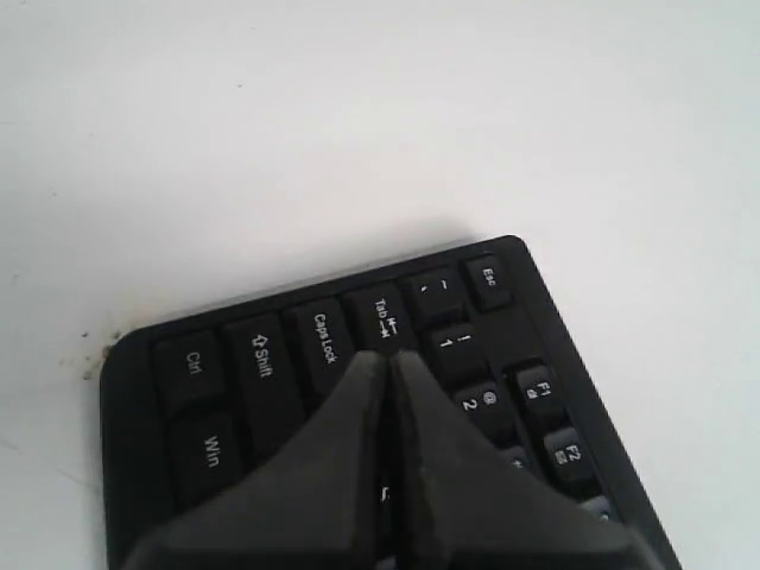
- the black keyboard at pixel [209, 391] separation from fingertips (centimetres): 6
